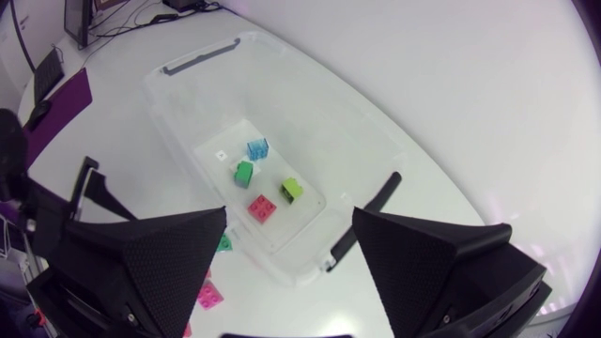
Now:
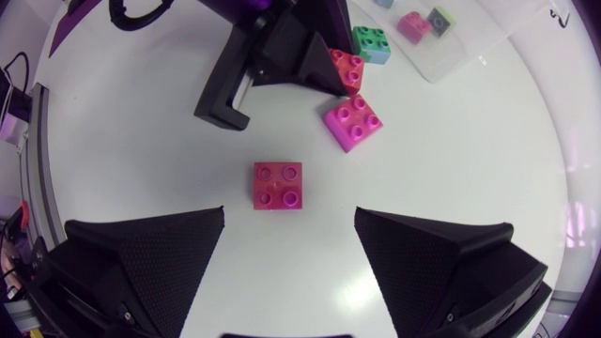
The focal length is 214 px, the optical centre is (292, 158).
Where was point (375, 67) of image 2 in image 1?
[226, 254]
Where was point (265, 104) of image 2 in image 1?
hidden
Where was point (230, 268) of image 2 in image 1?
out of view
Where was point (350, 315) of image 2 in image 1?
out of view
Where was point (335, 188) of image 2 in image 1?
[207, 325]
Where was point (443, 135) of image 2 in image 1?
[279, 291]
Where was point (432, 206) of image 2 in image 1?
[270, 332]
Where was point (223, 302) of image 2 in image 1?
out of view
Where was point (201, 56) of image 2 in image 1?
hidden
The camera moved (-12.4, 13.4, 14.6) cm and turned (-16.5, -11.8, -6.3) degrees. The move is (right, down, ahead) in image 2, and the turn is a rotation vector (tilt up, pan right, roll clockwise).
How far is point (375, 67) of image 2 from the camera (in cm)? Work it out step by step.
Same point in image 1: (226, 254)
Lens distortion: too large to triangulate
Depth by eye ≈ 18.2 cm
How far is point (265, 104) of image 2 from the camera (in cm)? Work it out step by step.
Same point in image 1: hidden, so can't triangulate
Depth by eye ≈ 16.8 cm
